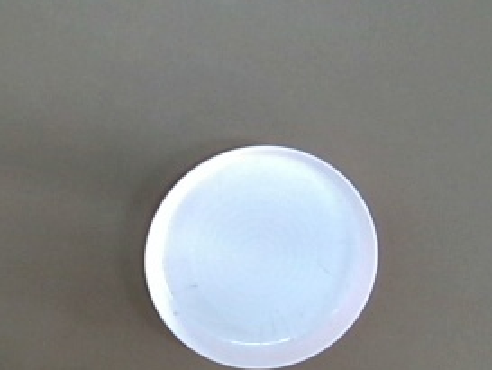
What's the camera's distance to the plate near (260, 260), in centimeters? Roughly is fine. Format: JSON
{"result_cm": 57}
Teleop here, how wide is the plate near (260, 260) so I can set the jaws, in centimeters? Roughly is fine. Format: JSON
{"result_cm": 19}
